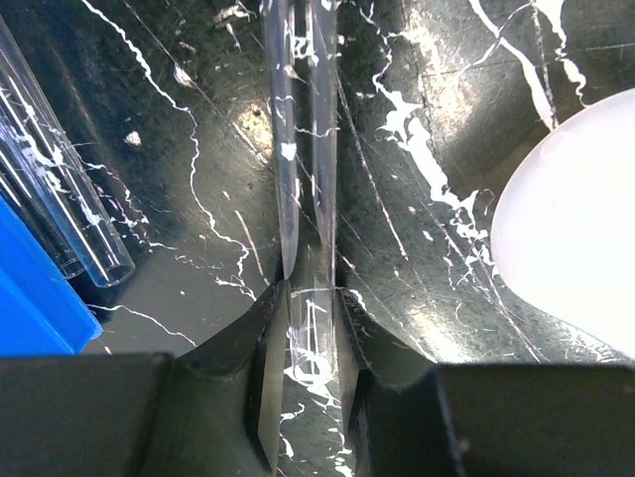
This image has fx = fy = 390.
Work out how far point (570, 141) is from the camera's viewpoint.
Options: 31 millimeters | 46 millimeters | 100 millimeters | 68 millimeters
100 millimeters
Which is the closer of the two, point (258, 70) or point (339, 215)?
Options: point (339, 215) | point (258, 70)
point (258, 70)
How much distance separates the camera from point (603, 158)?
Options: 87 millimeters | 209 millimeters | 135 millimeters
87 millimeters
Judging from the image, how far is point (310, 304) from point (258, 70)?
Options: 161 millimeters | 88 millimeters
88 millimeters
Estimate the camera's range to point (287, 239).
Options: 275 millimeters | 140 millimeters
140 millimeters
